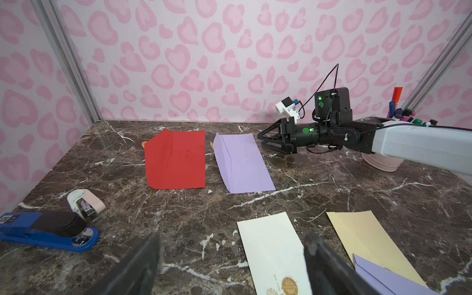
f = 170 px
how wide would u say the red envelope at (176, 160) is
~15 cm
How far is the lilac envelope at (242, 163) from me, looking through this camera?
~45 cm
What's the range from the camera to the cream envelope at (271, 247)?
~30 cm
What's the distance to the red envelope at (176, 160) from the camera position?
~43 cm
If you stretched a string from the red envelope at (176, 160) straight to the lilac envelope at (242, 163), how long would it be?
~17 cm
